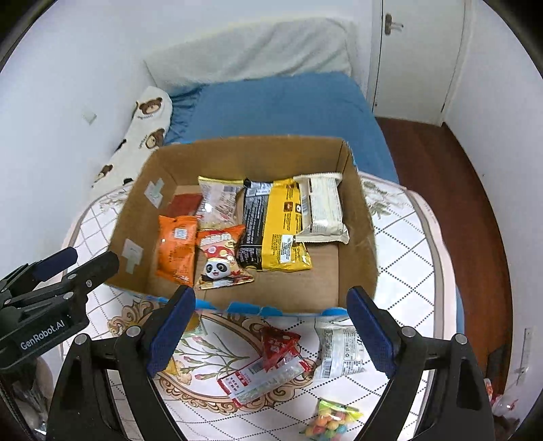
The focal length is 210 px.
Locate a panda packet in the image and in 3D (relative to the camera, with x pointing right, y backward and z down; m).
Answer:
(219, 258), at (-0.066, -0.270, 0.039)

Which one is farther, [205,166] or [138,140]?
[138,140]

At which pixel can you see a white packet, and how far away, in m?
[339,349], 0.247 m

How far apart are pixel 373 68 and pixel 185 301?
5.668 ft

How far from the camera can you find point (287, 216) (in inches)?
11.64

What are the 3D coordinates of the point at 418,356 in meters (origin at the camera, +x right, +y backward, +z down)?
(0.056, -0.053, 0.048)

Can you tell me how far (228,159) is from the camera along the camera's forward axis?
1.077ft

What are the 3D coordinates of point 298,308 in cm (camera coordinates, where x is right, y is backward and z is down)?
(3.9, -26.9, 10.9)

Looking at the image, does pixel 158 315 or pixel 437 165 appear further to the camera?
pixel 437 165

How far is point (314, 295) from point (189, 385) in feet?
0.822

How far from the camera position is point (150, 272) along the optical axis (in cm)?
31.0

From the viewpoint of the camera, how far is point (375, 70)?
3.467ft

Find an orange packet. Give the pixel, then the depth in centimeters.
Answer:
(176,248), 28.4 centimeters

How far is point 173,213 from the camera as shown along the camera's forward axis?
1.126 ft

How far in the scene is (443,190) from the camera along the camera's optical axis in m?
1.078

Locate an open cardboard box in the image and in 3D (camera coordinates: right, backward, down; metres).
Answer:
[360,237], at (0.109, -0.236, 0.011)

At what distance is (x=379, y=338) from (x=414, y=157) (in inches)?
65.22

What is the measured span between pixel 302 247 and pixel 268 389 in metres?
0.215

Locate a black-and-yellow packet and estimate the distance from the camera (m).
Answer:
[275,224], 0.294 m

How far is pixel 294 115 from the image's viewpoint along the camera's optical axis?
0.912 meters

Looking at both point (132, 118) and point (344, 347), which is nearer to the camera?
point (344, 347)

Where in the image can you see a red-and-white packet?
(261, 377)

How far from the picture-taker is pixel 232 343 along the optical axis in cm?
26.9
